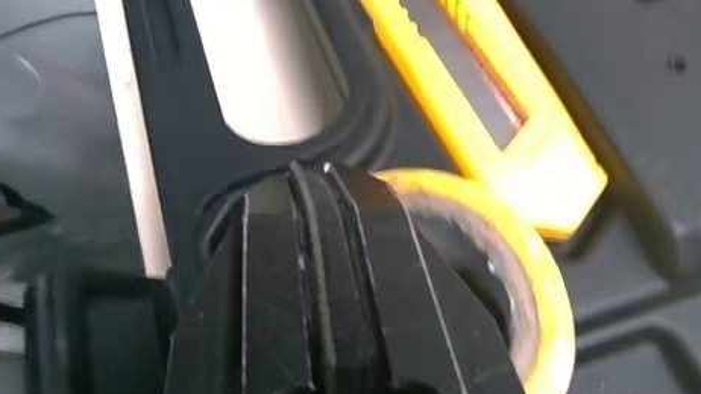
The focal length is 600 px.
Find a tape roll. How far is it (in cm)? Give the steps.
Location: (513, 249)
Edge pixels: (436, 170), (570, 378)
Size in the image = sqrt((570 - 436)**2 + (378 - 170)**2) = 247 px
Physical size ~ 3.6 cm
Depth = focal length * physical size / size in the image = 600 * 3.6 / 247 = 8.7 cm
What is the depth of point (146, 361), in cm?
8.8
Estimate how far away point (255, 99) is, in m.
0.152
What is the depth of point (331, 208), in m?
0.077
